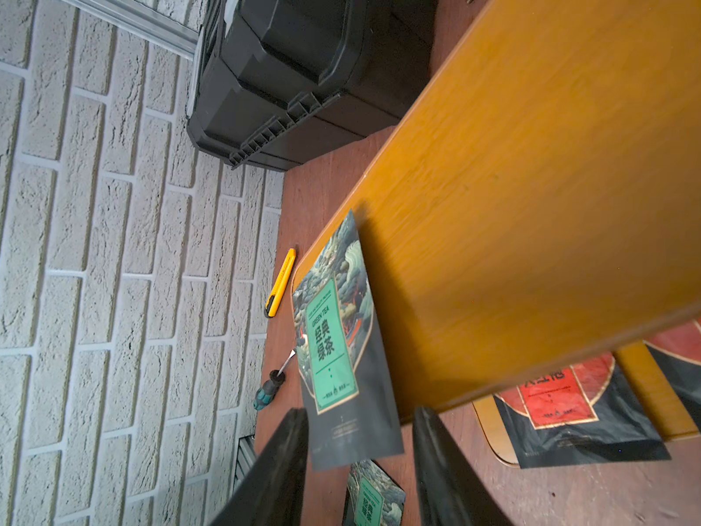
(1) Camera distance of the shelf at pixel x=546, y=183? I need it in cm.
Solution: Its depth is about 7.5 cm.
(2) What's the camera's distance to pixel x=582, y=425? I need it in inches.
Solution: The depth is 6.4 in.
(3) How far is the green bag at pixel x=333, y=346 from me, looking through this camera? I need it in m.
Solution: 0.128 m, roughly.
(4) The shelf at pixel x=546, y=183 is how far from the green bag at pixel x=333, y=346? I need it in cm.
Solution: About 9.5 cm.
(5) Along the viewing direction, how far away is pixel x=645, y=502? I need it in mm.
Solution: About 150 mm.
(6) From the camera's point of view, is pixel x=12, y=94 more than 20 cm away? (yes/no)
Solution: Yes
